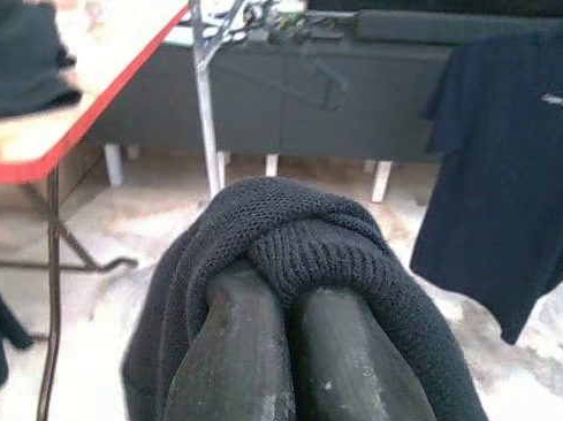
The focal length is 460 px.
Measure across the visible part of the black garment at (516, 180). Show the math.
True size ≈ 64.1 cm
Opposite edges: (502, 336), (531, 33)
Apparent size = √((531 - 502)² + (336 - 33)²) = 304 px
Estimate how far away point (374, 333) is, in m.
0.071
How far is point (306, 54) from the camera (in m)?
1.317
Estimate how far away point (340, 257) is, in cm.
8.2
